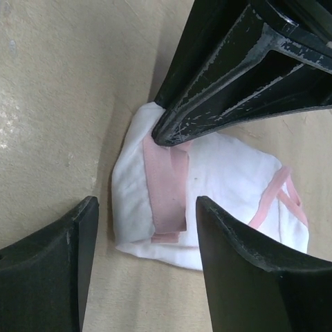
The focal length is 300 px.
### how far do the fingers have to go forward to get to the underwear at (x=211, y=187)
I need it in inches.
1.2

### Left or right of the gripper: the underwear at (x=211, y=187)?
right

